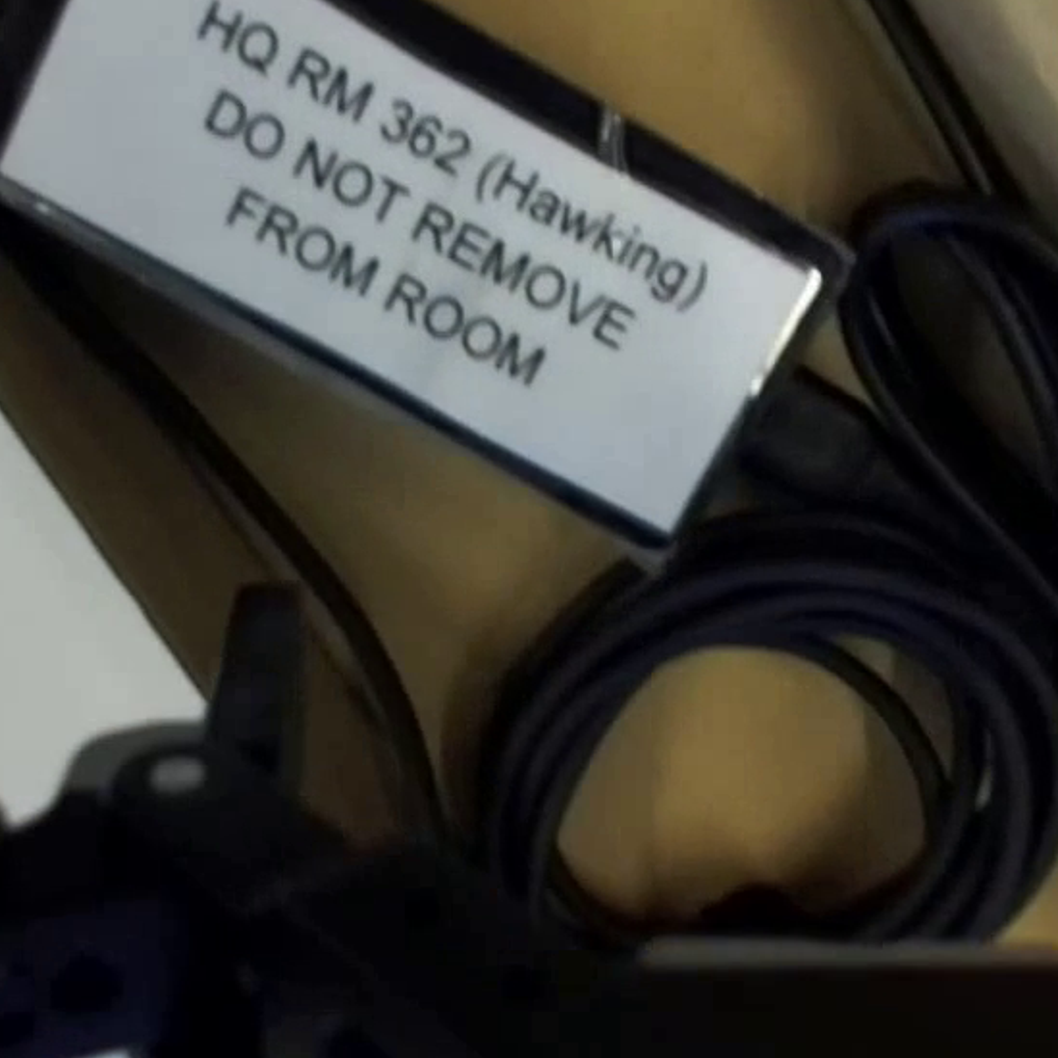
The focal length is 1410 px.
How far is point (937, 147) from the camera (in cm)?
20.1
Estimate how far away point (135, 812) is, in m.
0.111
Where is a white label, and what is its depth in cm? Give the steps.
Location: (238, 132)
Endpoints: (55, 32), (740, 414)
Size in pixels = √((740 - 55)² + (414 - 32)²) = 784 px
True size ≈ 9.2 cm
Depth = focal length · true size / size in pixels = 1410 · 9.2 / 784 = 16.5 cm
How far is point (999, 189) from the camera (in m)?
0.192
